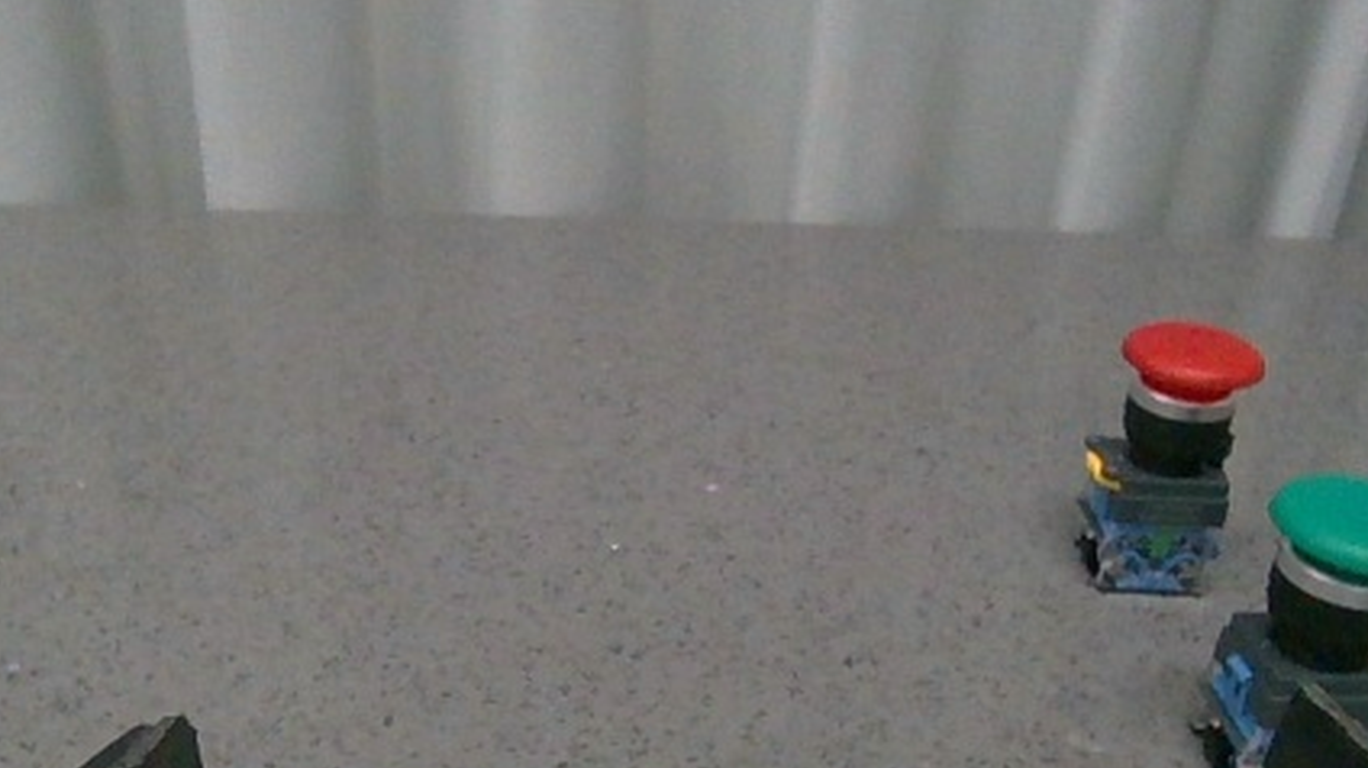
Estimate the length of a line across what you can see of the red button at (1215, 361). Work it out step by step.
Physical span ≈ 3.5 cm
Endpoints: (1130, 361), (1263, 361)
Span in pixels = 1263 - 1130 = 133 px
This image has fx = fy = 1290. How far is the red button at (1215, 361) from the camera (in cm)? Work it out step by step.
Depth = focal length × physical span / span in pixels = 1290 × 3.5 / 133 = 33.9 cm
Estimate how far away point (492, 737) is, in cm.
32.5
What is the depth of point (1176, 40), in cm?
65.0
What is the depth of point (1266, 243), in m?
0.681
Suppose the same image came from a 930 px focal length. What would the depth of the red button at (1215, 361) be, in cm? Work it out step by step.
Depth = focal length × physical span / span in pixels = 930 × 3.5 / 133 = 24.5 cm
